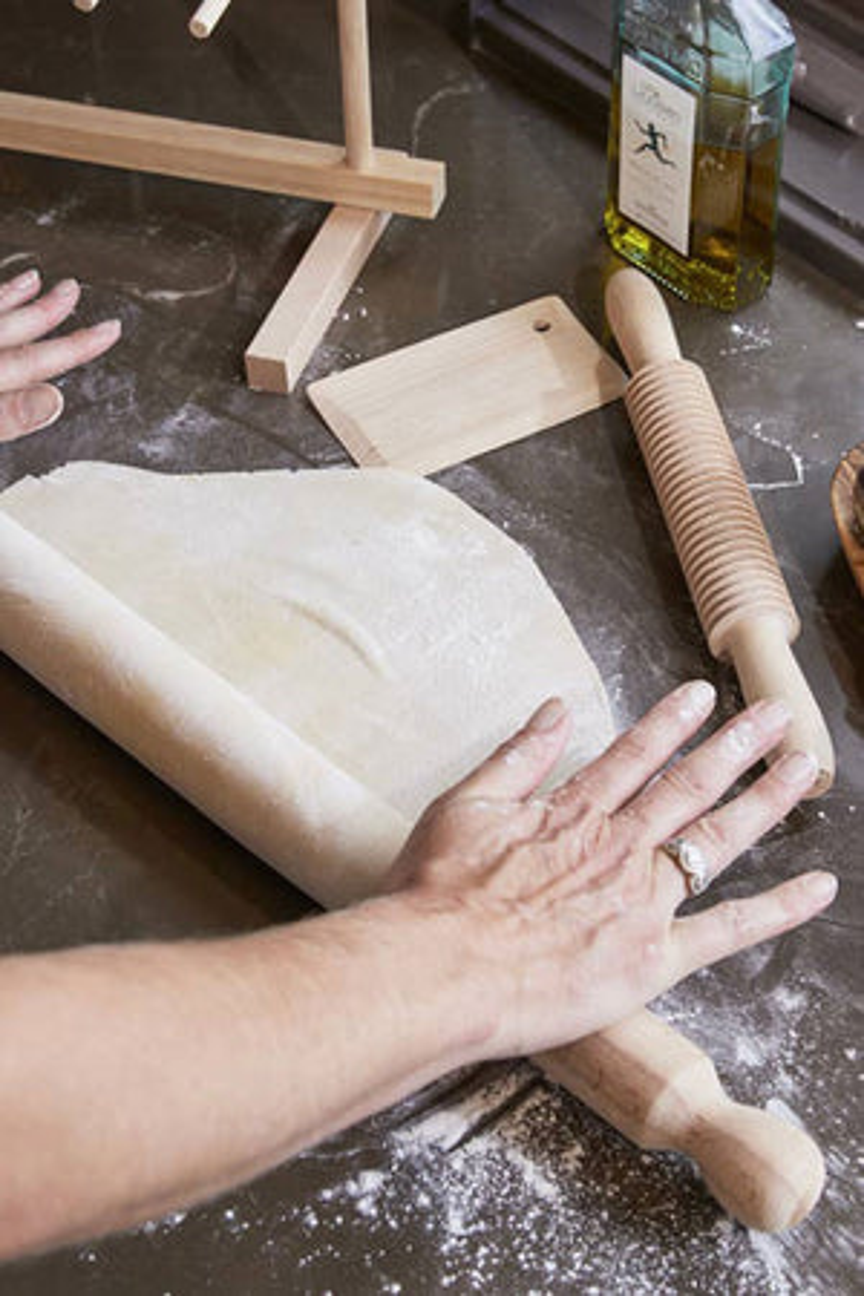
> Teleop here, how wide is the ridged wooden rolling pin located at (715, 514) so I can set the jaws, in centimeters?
4.2 cm.
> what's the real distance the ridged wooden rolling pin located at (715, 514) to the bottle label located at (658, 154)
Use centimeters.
23.1 cm.
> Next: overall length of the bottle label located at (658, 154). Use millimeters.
103 mm.
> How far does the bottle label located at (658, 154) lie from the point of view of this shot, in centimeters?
144.3 cm.
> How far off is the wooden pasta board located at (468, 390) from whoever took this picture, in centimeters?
146.4 cm.
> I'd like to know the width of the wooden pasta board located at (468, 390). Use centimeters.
7.1 cm.
